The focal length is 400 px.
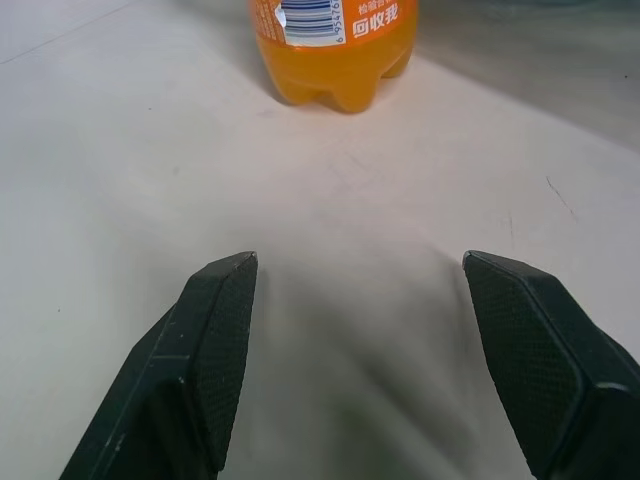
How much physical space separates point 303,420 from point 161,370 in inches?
1.69

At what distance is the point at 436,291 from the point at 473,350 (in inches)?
0.68

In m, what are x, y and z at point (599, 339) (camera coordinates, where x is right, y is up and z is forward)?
(0.044, -0.016, 0.062)

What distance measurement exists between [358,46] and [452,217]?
63mm

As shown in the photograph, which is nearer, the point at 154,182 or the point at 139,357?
the point at 139,357

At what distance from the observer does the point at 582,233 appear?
10.7 cm

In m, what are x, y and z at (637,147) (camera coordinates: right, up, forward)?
(0.097, 0.029, 0.119)

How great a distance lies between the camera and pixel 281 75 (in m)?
0.142

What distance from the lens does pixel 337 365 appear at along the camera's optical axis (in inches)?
3.81

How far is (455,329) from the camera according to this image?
0.098m

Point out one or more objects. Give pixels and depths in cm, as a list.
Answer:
- orange-drink bottle (335, 51): 12.7 cm

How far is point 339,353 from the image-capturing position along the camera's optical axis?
0.098 metres

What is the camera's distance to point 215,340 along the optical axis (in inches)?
2.72

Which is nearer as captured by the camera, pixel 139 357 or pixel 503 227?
pixel 139 357

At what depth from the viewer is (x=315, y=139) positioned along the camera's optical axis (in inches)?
5.64

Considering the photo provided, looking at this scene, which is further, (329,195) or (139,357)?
(329,195)

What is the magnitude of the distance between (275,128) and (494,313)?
4.04 inches

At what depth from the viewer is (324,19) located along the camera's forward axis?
120 mm
